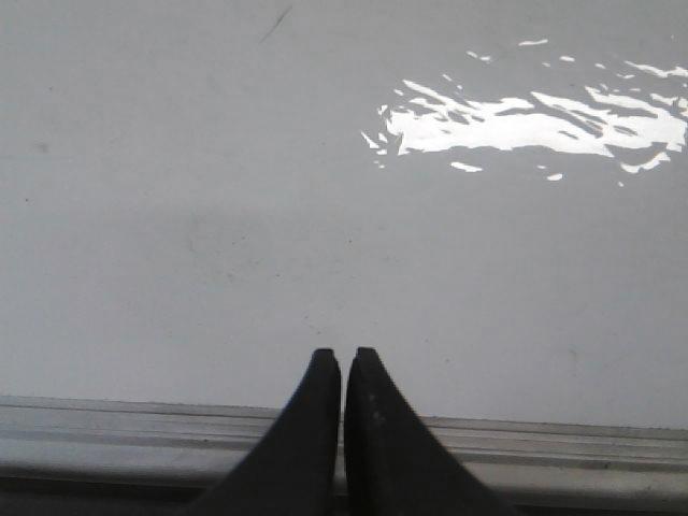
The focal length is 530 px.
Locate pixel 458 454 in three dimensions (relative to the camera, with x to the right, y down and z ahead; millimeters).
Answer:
(32, 60, 148)

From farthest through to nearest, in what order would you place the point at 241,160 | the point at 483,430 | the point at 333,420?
the point at 241,160 → the point at 483,430 → the point at 333,420

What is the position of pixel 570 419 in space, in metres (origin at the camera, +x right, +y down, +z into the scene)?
(0.064, 0.052, 0.152)

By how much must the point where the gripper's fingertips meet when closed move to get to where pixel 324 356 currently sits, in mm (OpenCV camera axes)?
(-4, -9, -9)

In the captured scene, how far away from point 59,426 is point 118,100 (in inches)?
4.06

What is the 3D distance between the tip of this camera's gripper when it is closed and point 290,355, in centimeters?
4.6

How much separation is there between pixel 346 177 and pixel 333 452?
0.107m

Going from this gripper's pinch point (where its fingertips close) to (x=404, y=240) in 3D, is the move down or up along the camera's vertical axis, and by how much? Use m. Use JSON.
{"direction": "up", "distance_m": 0.032}

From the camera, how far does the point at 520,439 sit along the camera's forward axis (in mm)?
150

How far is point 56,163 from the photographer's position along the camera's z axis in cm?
17.4

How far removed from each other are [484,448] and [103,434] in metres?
0.108

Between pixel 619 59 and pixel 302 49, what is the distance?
0.107 metres

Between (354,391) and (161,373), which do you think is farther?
(161,373)

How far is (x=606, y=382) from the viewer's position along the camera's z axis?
0.154m

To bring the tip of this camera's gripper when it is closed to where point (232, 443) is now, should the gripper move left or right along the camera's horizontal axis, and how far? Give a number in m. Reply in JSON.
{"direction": "left", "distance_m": 0.032}

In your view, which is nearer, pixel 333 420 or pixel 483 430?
pixel 333 420

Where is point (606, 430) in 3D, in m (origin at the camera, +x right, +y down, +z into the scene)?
(0.074, 0.055, 0.151)

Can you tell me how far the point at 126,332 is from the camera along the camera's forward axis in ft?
0.533

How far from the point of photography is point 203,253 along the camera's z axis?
167 millimetres

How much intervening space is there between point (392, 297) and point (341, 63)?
0.262 ft

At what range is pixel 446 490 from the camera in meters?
0.066

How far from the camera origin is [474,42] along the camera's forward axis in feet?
0.591

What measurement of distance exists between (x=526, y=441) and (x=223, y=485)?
0.359 feet

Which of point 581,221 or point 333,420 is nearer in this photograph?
point 333,420

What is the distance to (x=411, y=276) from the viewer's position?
16.4 centimetres

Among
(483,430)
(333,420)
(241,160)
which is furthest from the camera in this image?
(241,160)

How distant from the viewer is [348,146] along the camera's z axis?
173mm
